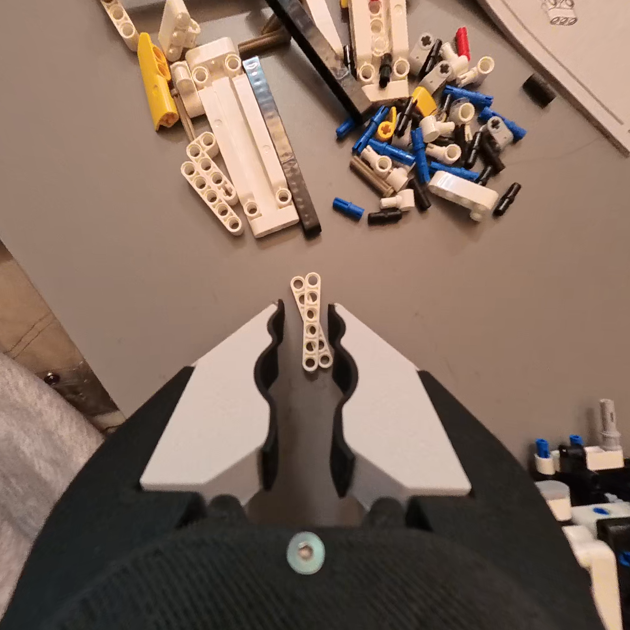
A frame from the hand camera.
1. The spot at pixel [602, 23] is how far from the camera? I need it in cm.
16.8
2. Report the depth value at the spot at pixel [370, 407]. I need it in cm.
8.0
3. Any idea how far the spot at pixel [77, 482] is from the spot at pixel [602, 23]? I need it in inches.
10.9
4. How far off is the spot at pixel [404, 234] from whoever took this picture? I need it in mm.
164
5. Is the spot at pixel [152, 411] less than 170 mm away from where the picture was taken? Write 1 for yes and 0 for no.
1
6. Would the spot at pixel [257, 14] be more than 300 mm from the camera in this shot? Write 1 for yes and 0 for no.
0
